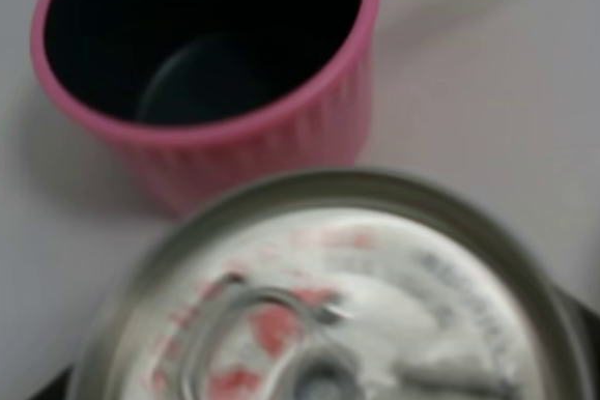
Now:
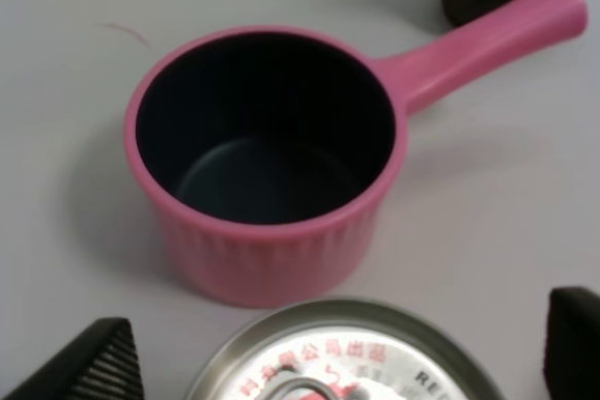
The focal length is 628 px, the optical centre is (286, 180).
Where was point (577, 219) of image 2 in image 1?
out of view
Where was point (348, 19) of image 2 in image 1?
out of view
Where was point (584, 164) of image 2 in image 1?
out of view
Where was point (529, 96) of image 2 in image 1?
out of view
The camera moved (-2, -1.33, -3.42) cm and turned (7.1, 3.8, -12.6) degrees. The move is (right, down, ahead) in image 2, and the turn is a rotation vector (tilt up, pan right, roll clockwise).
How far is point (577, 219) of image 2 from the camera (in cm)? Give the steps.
Match in image 1: out of view, so can't triangulate
Depth ≈ 27.4 cm
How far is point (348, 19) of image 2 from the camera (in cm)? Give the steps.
Match in image 1: out of view, so can't triangulate
Depth ≈ 35.7 cm
